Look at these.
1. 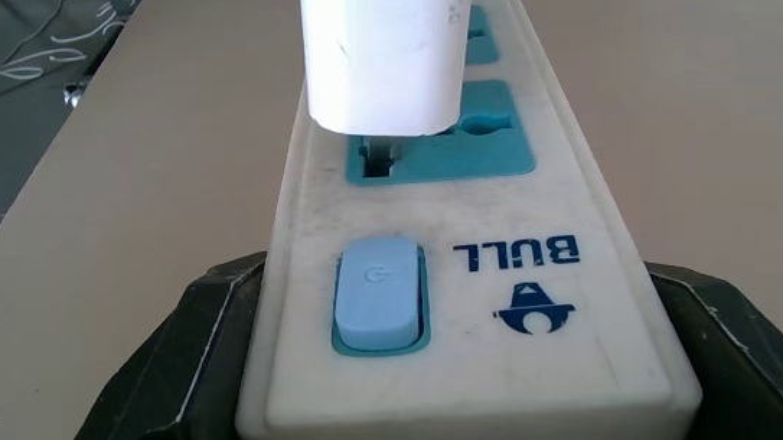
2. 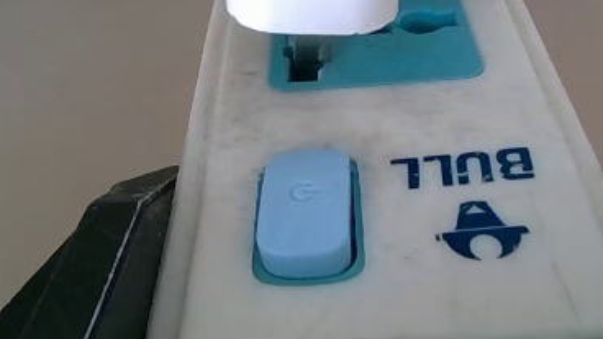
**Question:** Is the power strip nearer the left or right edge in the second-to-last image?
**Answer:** right

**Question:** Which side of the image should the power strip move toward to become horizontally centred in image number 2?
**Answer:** left

